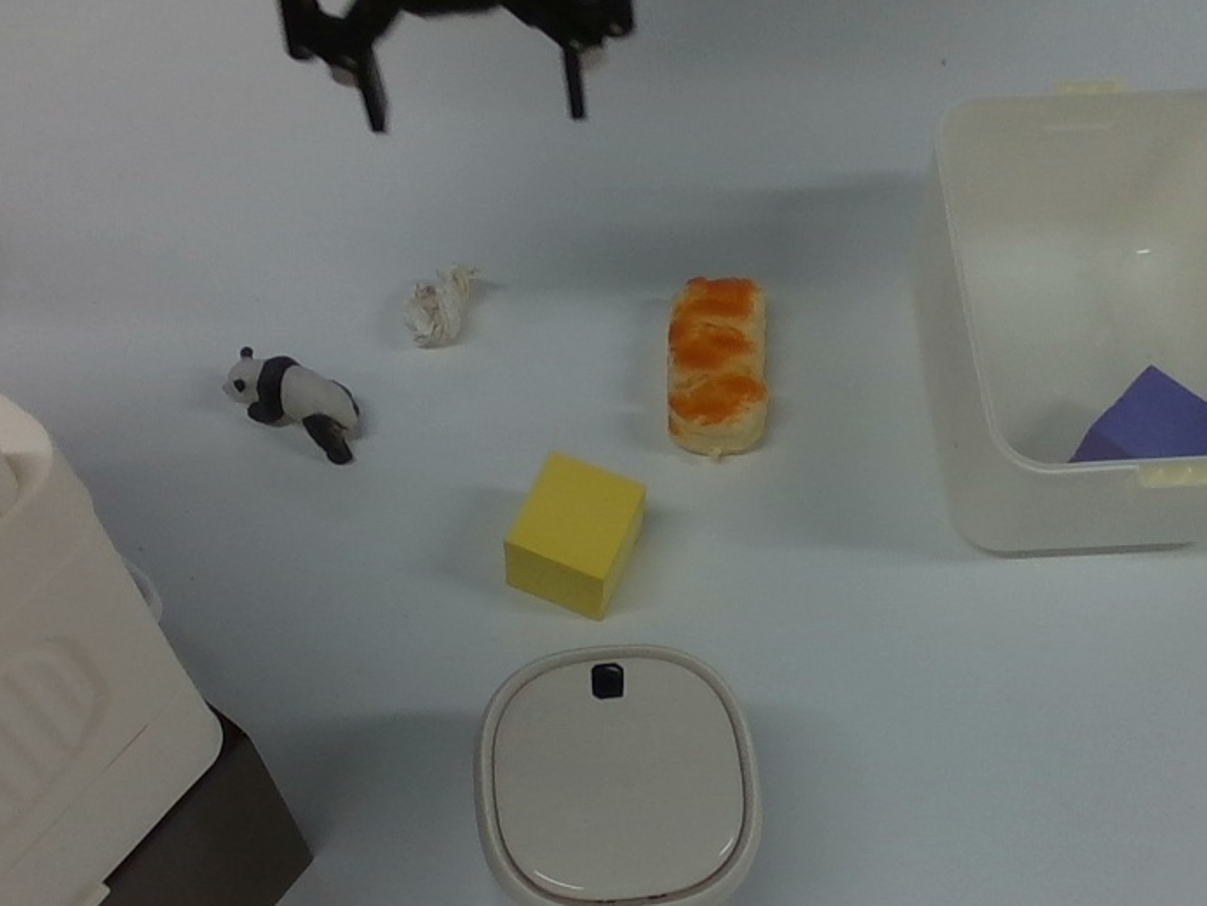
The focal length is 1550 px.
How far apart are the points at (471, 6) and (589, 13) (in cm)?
5.2
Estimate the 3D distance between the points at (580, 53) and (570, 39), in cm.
1.4
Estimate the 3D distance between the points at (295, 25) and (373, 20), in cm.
3.6
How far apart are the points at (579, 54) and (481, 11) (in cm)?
4.8
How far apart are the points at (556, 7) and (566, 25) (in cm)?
0.9
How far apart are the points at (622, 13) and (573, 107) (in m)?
0.056
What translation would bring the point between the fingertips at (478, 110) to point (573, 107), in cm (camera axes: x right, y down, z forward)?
4.5, 0.3, -1.6
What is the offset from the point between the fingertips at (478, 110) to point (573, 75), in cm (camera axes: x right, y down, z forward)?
4.5, -0.7, -3.0
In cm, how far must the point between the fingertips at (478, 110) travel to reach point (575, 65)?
5.8
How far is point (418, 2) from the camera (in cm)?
65.7
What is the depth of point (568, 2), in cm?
67.9
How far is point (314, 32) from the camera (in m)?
0.669
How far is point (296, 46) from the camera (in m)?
0.674
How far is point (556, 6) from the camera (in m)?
0.660
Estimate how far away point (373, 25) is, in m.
0.660
